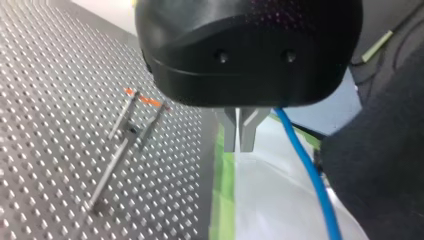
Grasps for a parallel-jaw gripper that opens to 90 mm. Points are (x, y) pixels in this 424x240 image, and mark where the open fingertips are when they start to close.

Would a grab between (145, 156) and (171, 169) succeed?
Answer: No

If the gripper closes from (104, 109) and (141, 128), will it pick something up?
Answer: Yes

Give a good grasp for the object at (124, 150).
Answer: [[105, 129], [144, 115]]

